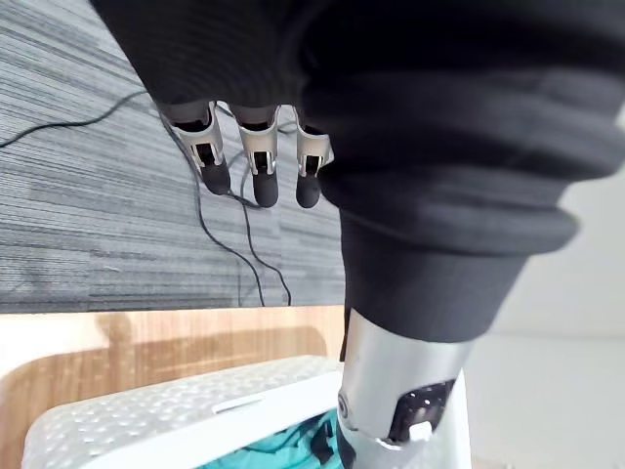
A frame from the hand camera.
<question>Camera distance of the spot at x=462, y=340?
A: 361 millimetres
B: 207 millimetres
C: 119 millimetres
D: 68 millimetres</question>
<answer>D</answer>
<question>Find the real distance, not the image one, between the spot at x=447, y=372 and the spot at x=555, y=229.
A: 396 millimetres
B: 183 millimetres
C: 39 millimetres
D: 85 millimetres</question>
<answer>C</answer>
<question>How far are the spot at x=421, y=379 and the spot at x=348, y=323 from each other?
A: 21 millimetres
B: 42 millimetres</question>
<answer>A</answer>
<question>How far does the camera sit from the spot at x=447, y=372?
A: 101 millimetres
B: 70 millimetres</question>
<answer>B</answer>
